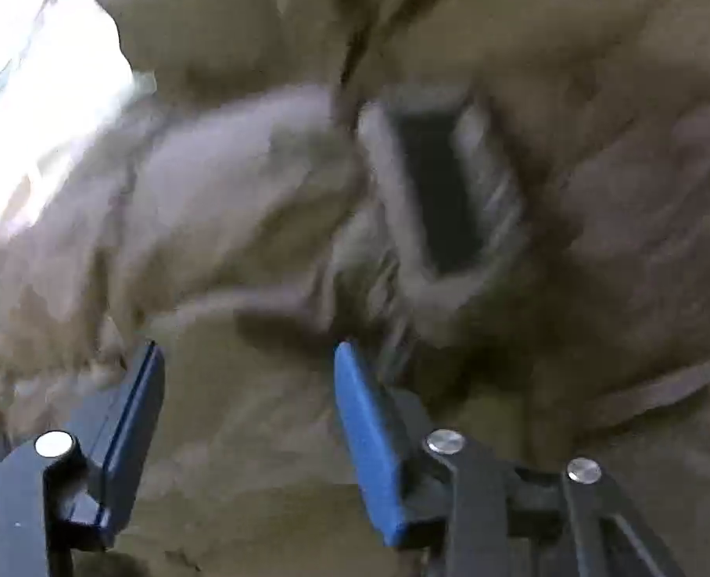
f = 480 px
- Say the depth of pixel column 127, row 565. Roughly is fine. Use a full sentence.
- Pixel column 127, row 565 is at a depth of 8in.
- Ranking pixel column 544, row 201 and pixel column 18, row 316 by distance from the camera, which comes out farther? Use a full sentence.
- For pixel column 544, row 201 versus pixel column 18, row 316, the deeper object is pixel column 18, row 316.
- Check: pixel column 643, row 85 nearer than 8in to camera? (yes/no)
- Yes
